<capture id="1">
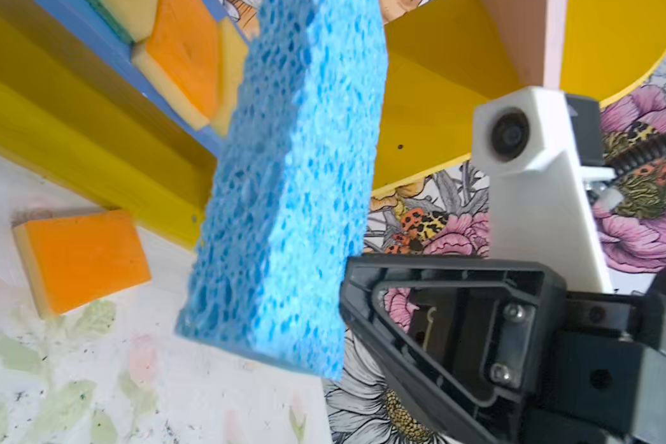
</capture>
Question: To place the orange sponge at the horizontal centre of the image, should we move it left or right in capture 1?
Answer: right

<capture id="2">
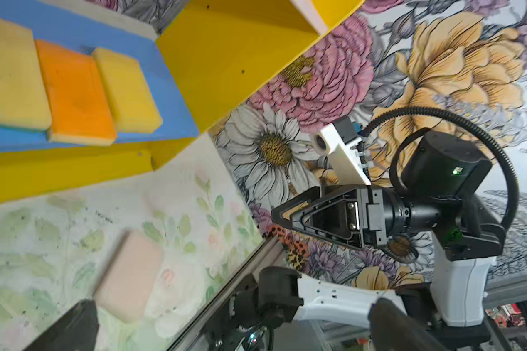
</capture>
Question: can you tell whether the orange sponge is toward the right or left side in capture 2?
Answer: left

